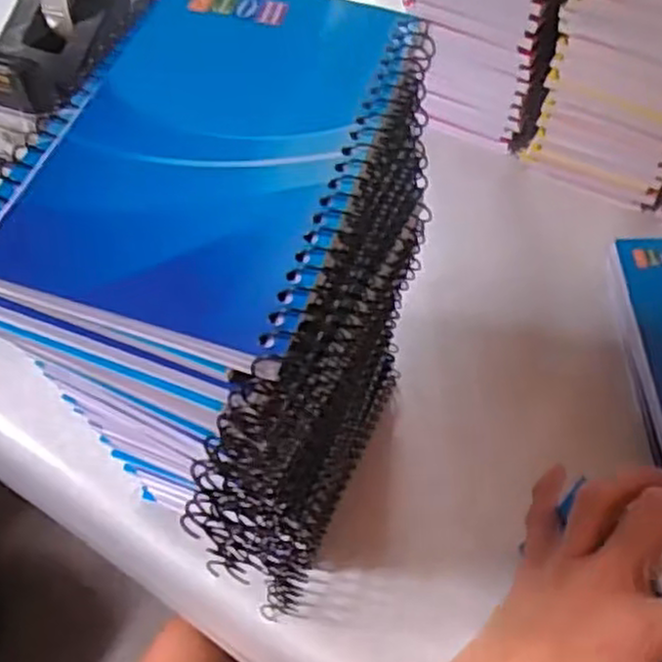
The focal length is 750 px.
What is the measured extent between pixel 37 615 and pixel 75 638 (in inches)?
2.48

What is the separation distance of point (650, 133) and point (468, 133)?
125mm

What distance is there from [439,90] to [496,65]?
0.168 ft

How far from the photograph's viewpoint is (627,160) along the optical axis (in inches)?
19.01

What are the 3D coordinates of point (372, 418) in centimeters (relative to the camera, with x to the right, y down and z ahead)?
(2.3, 4.8, 41.3)

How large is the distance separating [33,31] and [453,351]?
0.344 m

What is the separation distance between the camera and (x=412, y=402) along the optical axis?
0.428m

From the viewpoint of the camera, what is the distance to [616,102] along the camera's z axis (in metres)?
0.456

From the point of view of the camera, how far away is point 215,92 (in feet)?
0.708

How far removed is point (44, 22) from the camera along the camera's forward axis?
493 mm

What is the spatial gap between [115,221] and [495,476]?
275 mm

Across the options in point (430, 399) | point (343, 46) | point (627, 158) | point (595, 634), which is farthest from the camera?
point (627, 158)

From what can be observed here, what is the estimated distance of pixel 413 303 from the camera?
0.464 meters

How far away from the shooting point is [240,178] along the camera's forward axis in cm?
20.1

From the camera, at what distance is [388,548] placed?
38.6 centimetres

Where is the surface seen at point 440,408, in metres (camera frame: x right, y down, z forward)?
(0.063, 0.044, 0.427)

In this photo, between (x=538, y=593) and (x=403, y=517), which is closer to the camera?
(x=538, y=593)

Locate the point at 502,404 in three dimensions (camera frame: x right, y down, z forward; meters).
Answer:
(0.099, 0.042, 0.431)

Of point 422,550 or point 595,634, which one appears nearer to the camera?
point 595,634

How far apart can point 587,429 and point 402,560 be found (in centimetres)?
12.9

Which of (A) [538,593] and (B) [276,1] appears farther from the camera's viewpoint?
(A) [538,593]

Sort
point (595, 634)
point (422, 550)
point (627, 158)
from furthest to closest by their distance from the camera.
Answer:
point (627, 158) > point (422, 550) > point (595, 634)

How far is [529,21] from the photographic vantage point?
17.51 inches
